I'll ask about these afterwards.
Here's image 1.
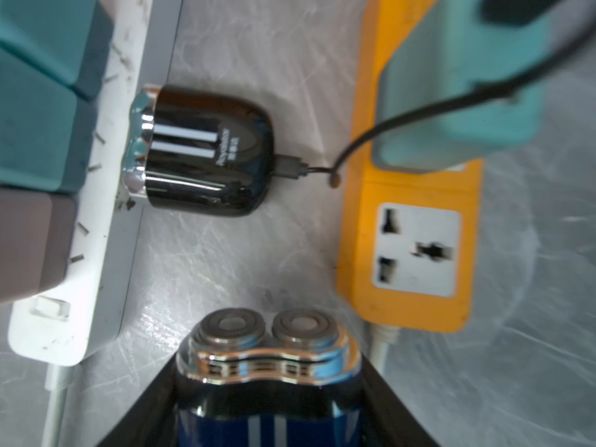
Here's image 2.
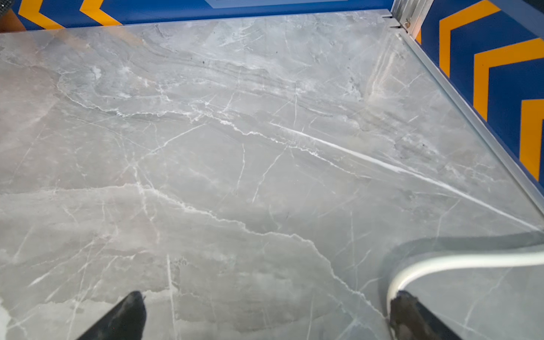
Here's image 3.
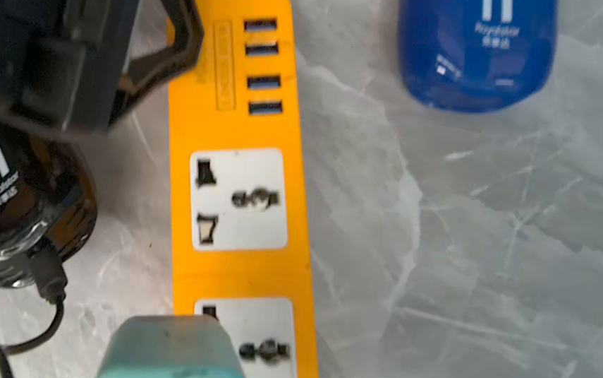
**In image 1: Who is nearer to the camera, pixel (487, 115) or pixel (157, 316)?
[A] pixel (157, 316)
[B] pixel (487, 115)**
B

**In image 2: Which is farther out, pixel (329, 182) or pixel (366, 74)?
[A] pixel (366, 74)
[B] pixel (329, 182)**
A

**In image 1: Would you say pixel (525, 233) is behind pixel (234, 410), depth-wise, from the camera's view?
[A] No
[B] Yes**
B

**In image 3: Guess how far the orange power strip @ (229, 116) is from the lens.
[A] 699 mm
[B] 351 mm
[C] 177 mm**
C

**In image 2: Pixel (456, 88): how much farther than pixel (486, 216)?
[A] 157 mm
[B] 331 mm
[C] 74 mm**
A

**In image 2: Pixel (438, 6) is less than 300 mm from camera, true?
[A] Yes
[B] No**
B

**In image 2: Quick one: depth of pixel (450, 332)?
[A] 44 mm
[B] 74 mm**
B

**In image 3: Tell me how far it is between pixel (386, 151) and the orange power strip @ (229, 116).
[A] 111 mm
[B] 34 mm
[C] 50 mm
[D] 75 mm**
D

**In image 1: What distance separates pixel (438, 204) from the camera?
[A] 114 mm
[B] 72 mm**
A

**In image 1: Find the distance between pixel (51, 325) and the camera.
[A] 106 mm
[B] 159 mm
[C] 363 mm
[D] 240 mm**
A

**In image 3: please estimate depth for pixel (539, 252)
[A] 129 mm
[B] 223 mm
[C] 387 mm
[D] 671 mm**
B

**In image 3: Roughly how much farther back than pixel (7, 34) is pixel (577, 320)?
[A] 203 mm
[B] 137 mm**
B

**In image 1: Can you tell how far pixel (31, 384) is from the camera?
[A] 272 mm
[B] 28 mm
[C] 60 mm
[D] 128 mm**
D

